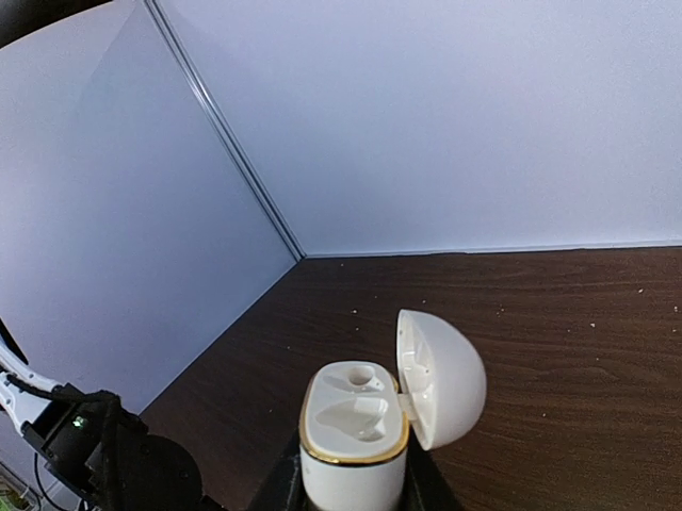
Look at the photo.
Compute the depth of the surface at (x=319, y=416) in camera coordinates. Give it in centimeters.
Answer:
7.3
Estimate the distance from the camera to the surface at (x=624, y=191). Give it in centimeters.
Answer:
41.4
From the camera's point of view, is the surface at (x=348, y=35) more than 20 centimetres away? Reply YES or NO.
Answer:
YES
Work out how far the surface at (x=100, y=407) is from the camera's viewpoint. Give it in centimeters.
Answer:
21.9
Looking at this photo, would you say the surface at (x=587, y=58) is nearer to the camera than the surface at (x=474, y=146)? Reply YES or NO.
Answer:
YES
